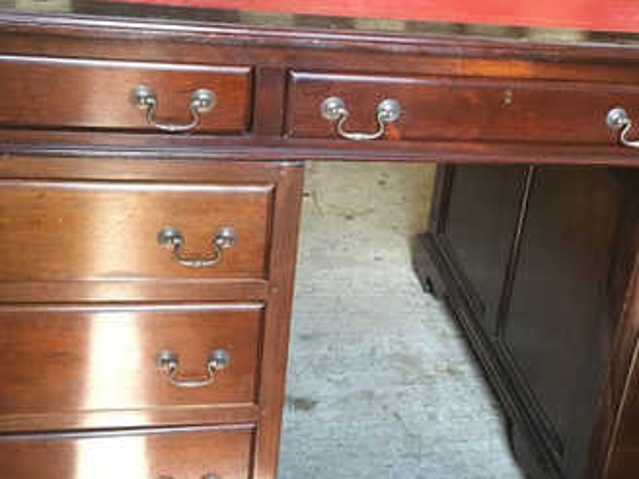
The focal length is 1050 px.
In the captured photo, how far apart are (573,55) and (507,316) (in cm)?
106

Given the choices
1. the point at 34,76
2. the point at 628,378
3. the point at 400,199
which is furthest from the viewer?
the point at 400,199

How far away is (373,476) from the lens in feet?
7.84

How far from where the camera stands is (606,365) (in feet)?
6.51

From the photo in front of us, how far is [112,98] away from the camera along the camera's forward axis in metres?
1.53

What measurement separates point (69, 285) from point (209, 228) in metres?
0.24

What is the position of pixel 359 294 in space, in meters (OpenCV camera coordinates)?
(0.12, 0.16, 3.12)

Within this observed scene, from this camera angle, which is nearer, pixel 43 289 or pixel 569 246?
pixel 43 289

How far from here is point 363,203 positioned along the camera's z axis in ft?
12.1

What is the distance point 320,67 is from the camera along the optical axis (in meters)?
1.57

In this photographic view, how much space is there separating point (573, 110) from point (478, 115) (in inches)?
6.3

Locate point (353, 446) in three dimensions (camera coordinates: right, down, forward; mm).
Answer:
(81, 489, 2481)

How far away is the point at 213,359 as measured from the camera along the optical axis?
179 centimetres

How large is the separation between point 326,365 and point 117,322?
111 cm

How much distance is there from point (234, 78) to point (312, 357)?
4.50 feet

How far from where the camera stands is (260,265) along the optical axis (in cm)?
173

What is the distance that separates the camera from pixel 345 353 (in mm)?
2838

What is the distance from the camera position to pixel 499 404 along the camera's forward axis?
2.54 meters

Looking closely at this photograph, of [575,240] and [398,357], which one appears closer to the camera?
[575,240]

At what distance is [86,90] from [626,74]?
2.74ft

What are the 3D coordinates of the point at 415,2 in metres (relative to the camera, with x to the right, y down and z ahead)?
(0.16, -0.39, 1.71)

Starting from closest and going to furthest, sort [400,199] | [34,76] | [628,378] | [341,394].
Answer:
[34,76]
[628,378]
[341,394]
[400,199]

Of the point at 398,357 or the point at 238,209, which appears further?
the point at 398,357
